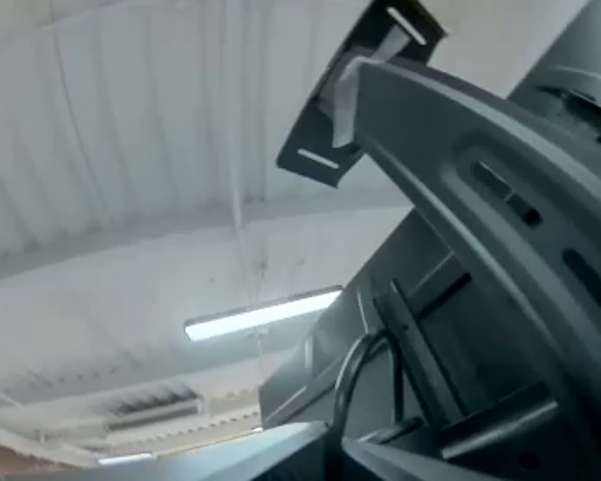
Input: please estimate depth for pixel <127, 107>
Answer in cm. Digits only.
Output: 115.9
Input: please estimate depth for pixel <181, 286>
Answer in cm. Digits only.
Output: 201.6
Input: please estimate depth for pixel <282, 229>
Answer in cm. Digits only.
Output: 172.9
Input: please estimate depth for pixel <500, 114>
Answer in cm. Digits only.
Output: 11.1
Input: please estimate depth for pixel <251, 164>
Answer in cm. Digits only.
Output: 158.0
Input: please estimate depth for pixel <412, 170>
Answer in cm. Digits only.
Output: 15.9
